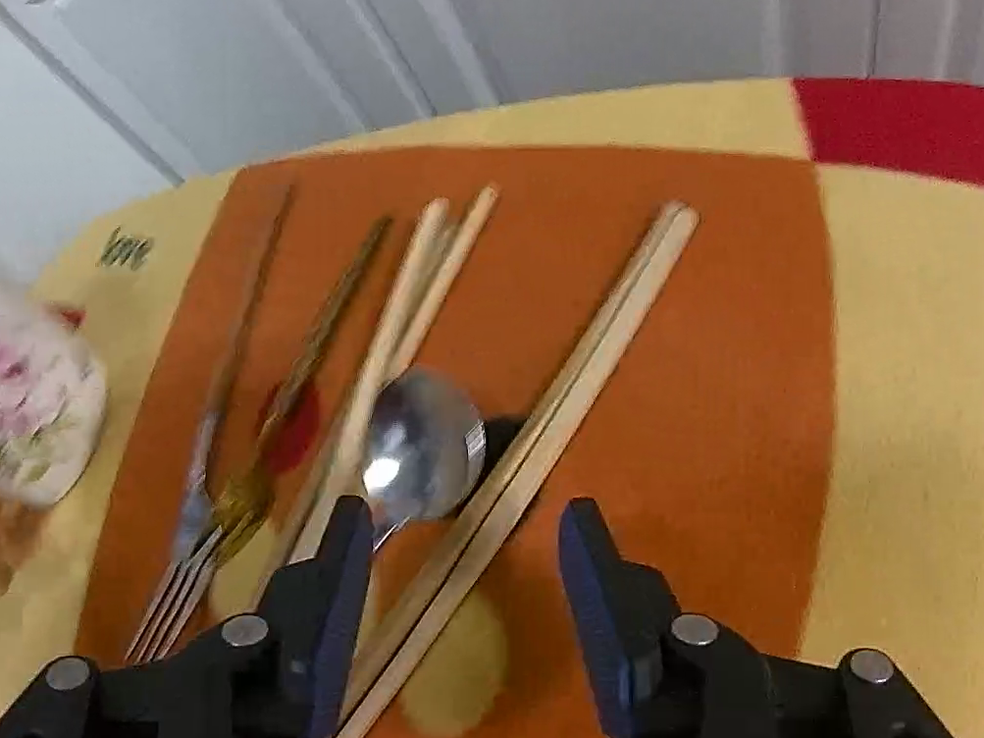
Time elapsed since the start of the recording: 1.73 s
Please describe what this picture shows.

The picture shows a dark two-fingered gripper above chopsticks and metal utensils lying on an orange, yellow and red patterned cloth.

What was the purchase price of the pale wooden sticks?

Cannot be determined from the photo

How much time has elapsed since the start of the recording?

The time elapsed since the start of the recording is 1.73 s.

check: width of the steel spoon at <423, 443> < 15 mm?

Nope.

Where along the depth axis is the steel spoon at <423, 443>, counting from the camera in millimetres?

158 mm.

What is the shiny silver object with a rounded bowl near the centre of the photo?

A metal spoon

